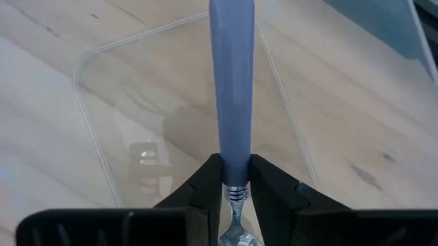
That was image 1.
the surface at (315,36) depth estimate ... 14.9 cm
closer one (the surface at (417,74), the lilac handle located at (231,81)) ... the lilac handle located at (231,81)
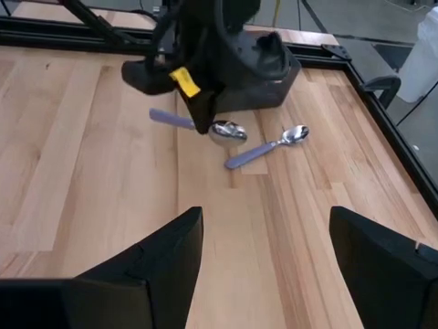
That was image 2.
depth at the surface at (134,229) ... 37.1 cm
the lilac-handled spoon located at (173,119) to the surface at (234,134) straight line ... 10.5 cm
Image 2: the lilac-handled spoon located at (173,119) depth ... 50.6 cm
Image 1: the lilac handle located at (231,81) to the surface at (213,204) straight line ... 4.3 cm
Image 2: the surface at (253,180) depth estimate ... 44.2 cm
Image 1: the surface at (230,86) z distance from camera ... 8.3 cm
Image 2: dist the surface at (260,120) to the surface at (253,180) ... 14.2 cm
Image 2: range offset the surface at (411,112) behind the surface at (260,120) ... 163.8 cm
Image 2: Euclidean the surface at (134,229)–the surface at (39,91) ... 31.1 cm
